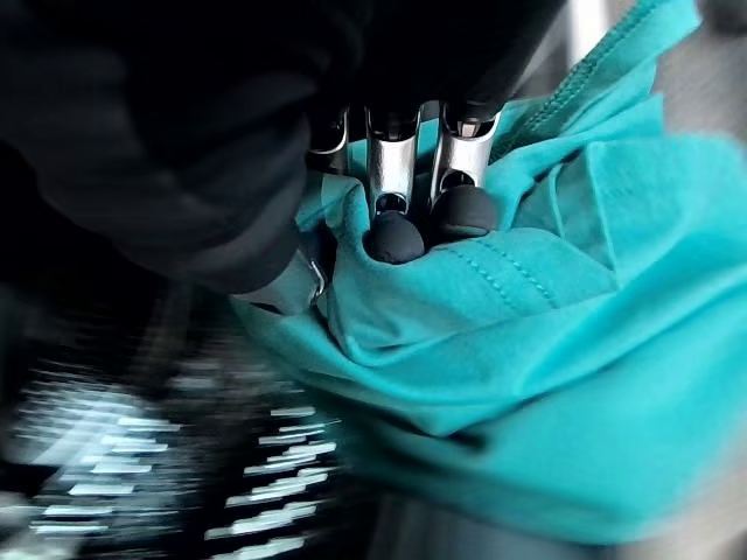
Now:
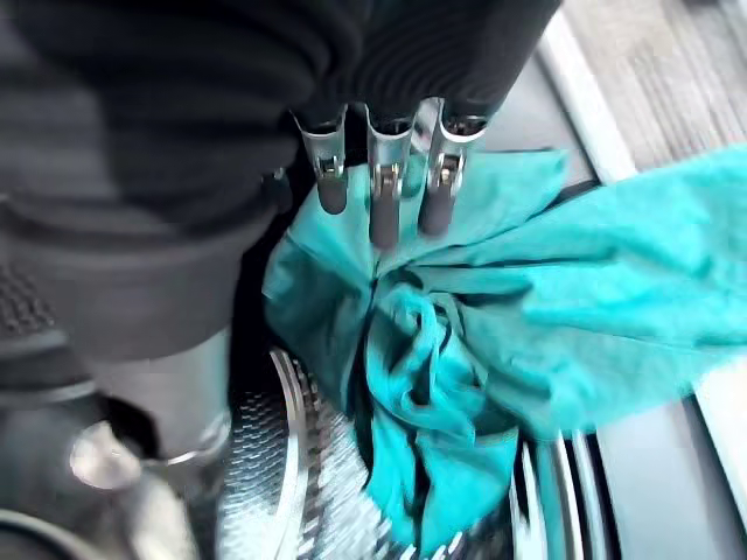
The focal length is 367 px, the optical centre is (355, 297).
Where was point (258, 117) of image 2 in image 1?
on the gripper
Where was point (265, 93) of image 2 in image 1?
on the gripper
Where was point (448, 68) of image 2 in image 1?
on the gripper
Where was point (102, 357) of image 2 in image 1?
moved
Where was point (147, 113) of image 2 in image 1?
on the gripper
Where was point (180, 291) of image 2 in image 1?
on the gripper
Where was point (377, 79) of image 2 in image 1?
on the gripper
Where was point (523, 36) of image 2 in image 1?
on the gripper
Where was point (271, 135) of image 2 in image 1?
on the gripper
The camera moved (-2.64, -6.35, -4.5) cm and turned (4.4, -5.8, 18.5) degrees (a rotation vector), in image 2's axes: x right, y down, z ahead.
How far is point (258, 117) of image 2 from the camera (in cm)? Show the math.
Match in image 1: it moves with the camera, so can't triangulate
Depth by eye ≈ 5.4 cm
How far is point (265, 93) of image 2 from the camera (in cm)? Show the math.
Match in image 1: it moves with the camera, so can't triangulate
Depth by eye ≈ 5.3 cm
